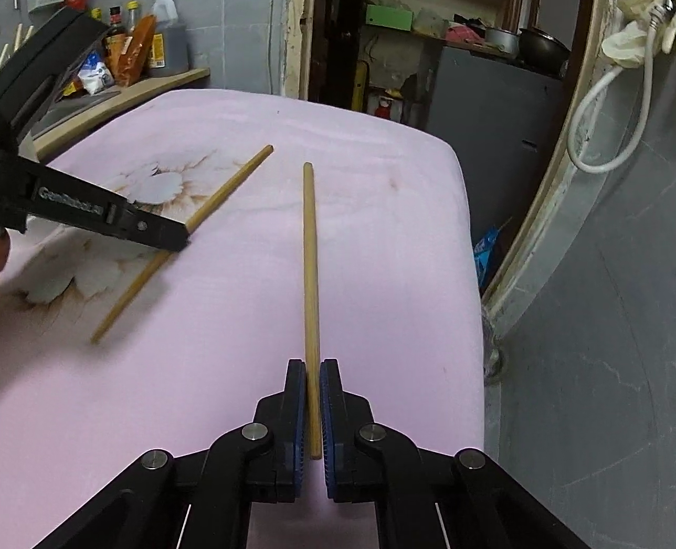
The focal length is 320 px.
[request] i need the depth for the surface at (x=70, y=209)
(in cm)
[reply] 9.5 centimeters
[request] the surface at (x=360, y=428) or the surface at (x=248, y=261) nearer to camera
[reply] the surface at (x=360, y=428)
[request] Camera distance of the surface at (x=56, y=320) in cm?
[reply] 13.4 centimeters
[request] Depth order question: does the surface at (x=188, y=176) come after the surface at (x=52, y=422) going away from the camera? True or false?
[reply] true
